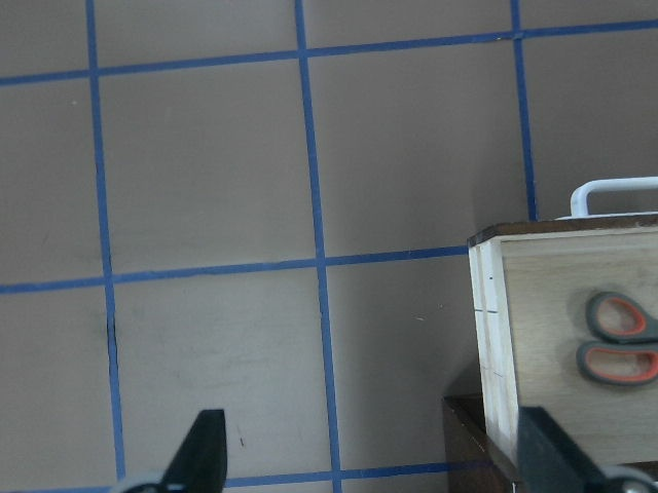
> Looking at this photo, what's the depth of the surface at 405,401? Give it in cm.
53.3 centimetres.
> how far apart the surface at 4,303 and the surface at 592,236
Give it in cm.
61.8 centimetres.
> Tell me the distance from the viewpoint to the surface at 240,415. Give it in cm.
53.6 centimetres.
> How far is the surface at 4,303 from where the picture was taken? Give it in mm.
543 millimetres.
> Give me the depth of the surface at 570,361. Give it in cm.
41.0 centimetres.
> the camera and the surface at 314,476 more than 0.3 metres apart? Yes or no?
Yes.
